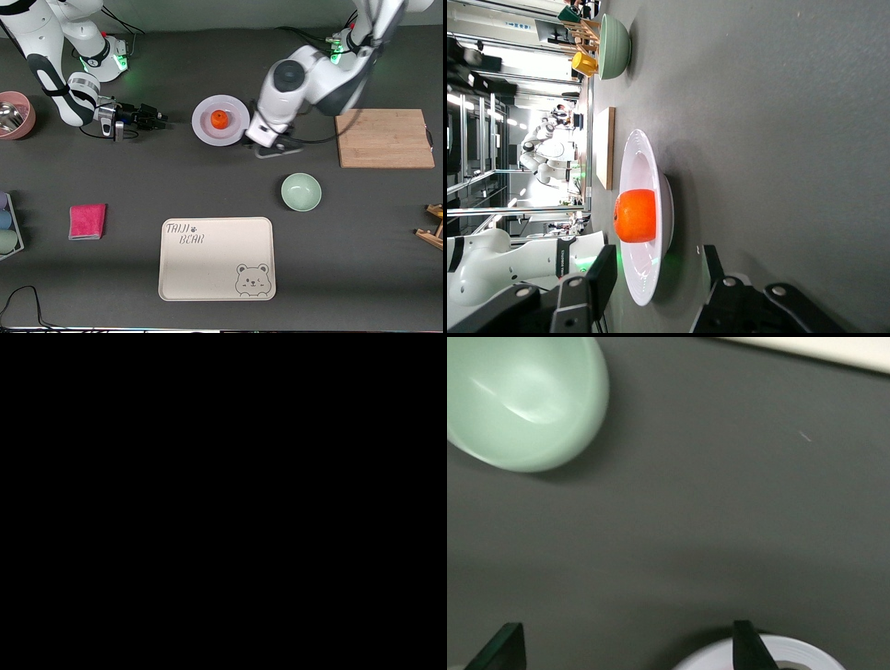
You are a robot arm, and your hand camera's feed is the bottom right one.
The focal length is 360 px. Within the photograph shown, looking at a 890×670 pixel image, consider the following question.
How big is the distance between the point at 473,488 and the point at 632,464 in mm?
152

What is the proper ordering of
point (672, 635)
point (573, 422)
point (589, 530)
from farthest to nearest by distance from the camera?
point (672, 635), point (589, 530), point (573, 422)

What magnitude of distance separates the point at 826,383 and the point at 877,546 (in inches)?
6.78

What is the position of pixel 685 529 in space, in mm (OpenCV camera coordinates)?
(17, 26, 353)

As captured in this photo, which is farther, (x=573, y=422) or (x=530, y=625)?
(x=530, y=625)

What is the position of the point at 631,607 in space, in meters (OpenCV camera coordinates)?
(-0.038, 0.107, 0.362)

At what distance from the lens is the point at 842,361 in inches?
13.06

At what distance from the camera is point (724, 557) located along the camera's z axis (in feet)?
1.184

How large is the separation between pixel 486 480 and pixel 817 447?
0.317m

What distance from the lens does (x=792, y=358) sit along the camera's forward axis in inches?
13.15

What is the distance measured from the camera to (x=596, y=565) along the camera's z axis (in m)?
0.351

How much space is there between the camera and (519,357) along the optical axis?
30.7cm

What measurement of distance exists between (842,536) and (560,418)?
0.297 meters

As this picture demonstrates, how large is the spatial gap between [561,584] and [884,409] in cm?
35.7

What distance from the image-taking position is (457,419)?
280mm

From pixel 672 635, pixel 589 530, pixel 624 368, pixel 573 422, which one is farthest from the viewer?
pixel 672 635

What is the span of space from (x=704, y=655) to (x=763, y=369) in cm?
27.9

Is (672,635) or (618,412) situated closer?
(618,412)

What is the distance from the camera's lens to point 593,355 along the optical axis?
0.266 meters

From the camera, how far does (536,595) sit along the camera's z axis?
0.351m

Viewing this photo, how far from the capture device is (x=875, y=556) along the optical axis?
1.231ft

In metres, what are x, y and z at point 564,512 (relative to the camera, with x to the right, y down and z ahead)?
(-0.099, 0.009, 0.340)

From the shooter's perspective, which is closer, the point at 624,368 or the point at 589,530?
the point at 624,368
